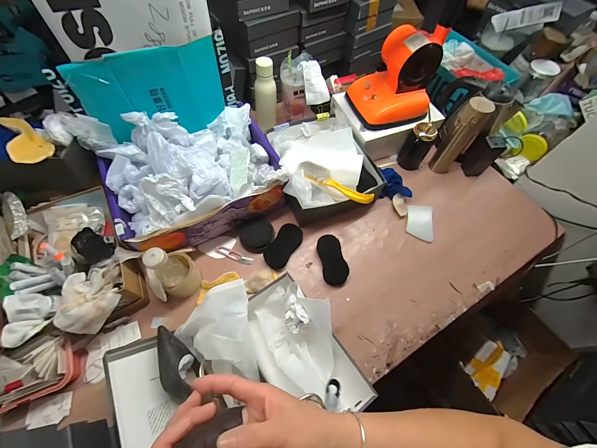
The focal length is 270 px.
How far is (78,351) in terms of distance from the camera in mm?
570

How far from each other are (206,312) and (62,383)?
31.9cm

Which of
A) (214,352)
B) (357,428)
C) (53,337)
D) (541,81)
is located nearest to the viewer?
(357,428)

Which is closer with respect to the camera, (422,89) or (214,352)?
(214,352)

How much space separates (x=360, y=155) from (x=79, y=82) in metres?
0.675

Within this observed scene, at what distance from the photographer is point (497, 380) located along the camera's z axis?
93.8cm

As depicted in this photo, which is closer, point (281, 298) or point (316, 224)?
point (281, 298)

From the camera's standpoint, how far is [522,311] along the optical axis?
1.008 meters

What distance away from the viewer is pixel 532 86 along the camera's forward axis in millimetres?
923

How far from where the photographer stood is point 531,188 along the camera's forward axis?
81.7 cm

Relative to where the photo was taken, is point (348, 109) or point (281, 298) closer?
point (281, 298)

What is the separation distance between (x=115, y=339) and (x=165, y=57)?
63.0 cm

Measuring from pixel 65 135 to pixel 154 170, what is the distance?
0.661 feet

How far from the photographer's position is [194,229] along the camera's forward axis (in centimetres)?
63.3

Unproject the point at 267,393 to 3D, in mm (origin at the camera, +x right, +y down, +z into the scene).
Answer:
(-33, 177, 277)

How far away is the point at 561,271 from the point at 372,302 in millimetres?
656

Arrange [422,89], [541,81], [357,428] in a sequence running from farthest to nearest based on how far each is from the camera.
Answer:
[541,81]
[422,89]
[357,428]

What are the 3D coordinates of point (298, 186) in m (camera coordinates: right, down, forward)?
(-0.001, -0.093, 0.657)

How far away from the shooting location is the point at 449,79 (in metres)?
0.883

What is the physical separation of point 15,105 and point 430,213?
255.8cm

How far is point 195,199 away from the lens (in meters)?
0.607

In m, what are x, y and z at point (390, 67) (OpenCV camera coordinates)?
(0.254, -0.433, 0.736)

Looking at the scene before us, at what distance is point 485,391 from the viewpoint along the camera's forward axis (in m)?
0.916
